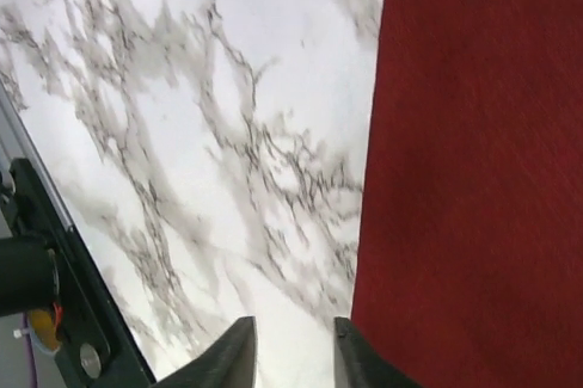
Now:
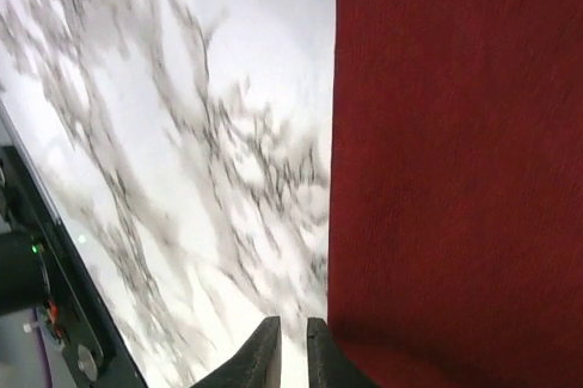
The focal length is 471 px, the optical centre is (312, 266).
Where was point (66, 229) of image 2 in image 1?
[79, 236]
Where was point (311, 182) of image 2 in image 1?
[340, 187]
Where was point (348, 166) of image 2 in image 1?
[375, 174]
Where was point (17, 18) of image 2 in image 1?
[55, 47]
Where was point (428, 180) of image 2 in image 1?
[435, 184]
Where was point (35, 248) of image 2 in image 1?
[49, 252]
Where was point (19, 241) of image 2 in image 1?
[34, 245]
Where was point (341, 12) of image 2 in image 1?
[376, 67]
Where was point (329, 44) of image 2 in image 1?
[362, 88]
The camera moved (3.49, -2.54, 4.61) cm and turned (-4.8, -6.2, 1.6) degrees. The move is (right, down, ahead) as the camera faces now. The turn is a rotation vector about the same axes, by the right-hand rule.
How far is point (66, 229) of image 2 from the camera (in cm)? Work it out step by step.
In image 1: (79, 236)
Lens distortion: small
Without the rotation = (79, 236) rotated by (4.8, 6.2, -1.6) degrees = (137, 204)
Parallax in x = 137 − 66 = 71 px
Pixels from centre = 137 − 312 = -175 px
Depth = (focal length × move right − pixels from centre × move ahead) ÷ parallax = (471 × 3.49 − (-175) × 4.61) ÷ 71 = (1643.79 − (-806.75)) ÷ 71 = 2450.54 ÷ 71 = 34.5 cm
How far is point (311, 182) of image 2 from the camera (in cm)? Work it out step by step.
In image 1: (340, 187)
Lens distortion: small
Without the rotation = (340, 187) rotated by (4.8, 6.2, -1.6) degrees = (390, 143)
Parallax in x = 390 − 311 = 79 px
Pixels from centre = 390 − 312 = 78 px
Depth = (focal length × move right − pixels from centre × move ahead) ÷ parallax = (471 × 3.49 − 78 × 4.61) ÷ 79 = (1643.79 − 359.58) ÷ 79 = 1284.21 ÷ 79 = 16.3 cm
